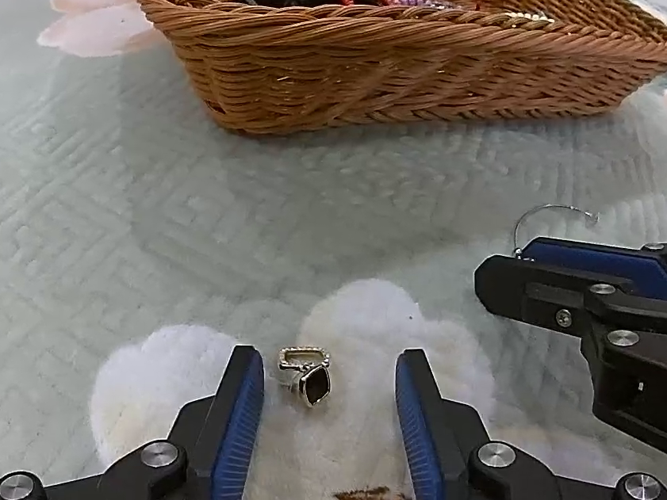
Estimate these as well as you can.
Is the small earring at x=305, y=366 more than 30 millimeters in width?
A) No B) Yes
A
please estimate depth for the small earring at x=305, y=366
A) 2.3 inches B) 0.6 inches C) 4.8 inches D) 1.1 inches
C
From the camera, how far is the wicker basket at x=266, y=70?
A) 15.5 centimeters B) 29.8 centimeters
A
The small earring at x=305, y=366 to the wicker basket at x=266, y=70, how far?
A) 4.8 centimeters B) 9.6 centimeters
B
